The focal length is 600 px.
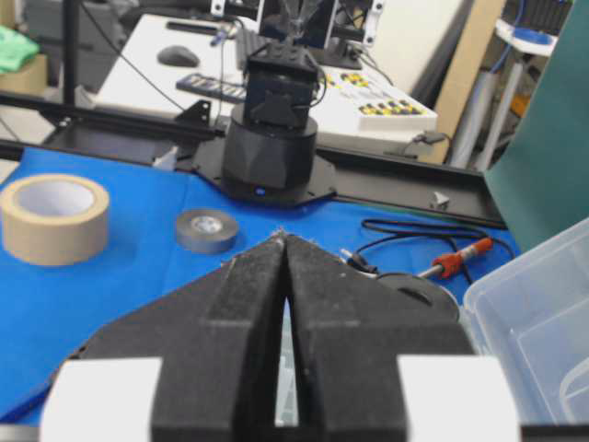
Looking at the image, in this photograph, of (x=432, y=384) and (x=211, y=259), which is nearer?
(x=432, y=384)

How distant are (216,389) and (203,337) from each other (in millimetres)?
10

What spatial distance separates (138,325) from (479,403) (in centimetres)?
5.0

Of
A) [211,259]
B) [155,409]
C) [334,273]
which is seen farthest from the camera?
[211,259]

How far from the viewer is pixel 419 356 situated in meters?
0.080

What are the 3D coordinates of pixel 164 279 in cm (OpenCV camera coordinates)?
(-13.0, 5.1, 61.4)

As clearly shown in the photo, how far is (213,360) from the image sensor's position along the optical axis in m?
0.082

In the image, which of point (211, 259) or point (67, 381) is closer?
point (67, 381)

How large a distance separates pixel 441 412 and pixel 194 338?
0.035 meters

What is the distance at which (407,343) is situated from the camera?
84 millimetres

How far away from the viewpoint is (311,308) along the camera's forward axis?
0.100 metres

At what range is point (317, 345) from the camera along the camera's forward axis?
87mm

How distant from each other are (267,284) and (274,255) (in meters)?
0.024

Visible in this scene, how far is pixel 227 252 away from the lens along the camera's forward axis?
67.1 centimetres

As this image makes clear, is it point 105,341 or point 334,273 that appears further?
point 334,273

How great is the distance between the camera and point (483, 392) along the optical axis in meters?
0.078

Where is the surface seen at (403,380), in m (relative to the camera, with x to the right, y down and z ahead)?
(0.015, 0.020, 0.078)

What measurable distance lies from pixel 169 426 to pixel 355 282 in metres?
0.048

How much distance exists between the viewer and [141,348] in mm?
83

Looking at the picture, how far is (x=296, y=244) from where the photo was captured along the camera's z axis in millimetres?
147

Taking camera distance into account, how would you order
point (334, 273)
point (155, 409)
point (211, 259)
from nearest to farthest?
point (155, 409) → point (334, 273) → point (211, 259)

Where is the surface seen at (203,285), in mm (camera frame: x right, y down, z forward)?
(-16, 11, 113)
